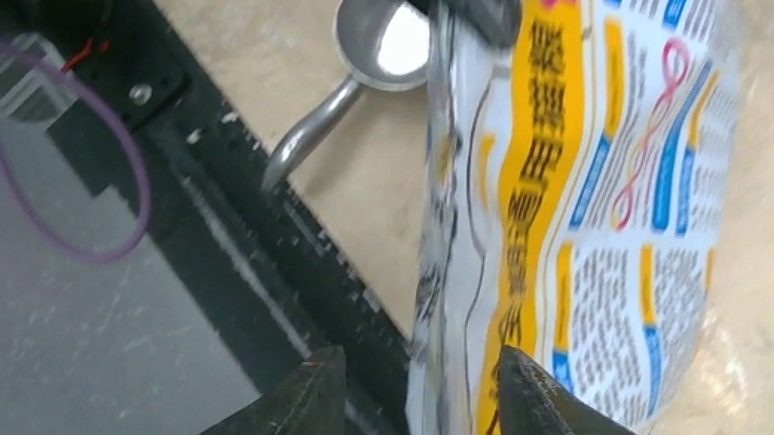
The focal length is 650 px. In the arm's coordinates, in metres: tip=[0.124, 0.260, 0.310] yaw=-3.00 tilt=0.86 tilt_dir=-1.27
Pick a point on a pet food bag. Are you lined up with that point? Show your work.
Pet food bag: at (584, 118)
Going straight down, the gripper lands at: (442, 377)
Gap right in the image: about 0.044 m
Gap up in the image: about 0.084 m
Image right, in the arm's axes = (cos(yaw), sin(yaw)) = (cos(-3.00), sin(-3.00)) = (-0.990, -0.141)
Image up, in the arm's axes = (-sin(yaw), cos(yaw)) = (0.141, -0.990)
Move = gap right * image right + gap up * image up = 0.044 * (-0.990, -0.141) + 0.084 * (0.141, -0.990) = (-0.032, -0.089) m
New position = tip + move = (0.124, 0.260) + (-0.032, -0.089) = (0.092, 0.171) m
Length of the move = sqrt((-0.032)^2 + (-0.089)^2) = 0.095 m
Lined up (within 0.02 m)? 0.095 >= 0.02, so no
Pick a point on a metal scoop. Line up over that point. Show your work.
Metal scoop: at (378, 25)
Going straight down, the gripper lands at: (442, 377)
Gap right in the image: about -0.077 m
Gap up in the image: about 0.211 m
Image right, in the arm's axes = (cos(yaw), sin(yaw)) = (cos(-3.00), sin(-3.00)) = (-0.990, -0.141)
Image up, in the arm's axes = (-sin(yaw), cos(yaw)) = (0.141, -0.990)
Move = gap right * image right + gap up * image up = -0.077 * (-0.990, -0.141) + 0.211 * (0.141, -0.990) = (0.106, -0.198) m
New position = tip + move = (0.124, 0.260) + (0.106, -0.198) = (0.230, 0.062) m
Length of the move = sqrt(0.106^2 + (-0.198)^2) = 0.225 m
Lined up before moving (within 0.02 m)? 0.225 >= 0.02, so no
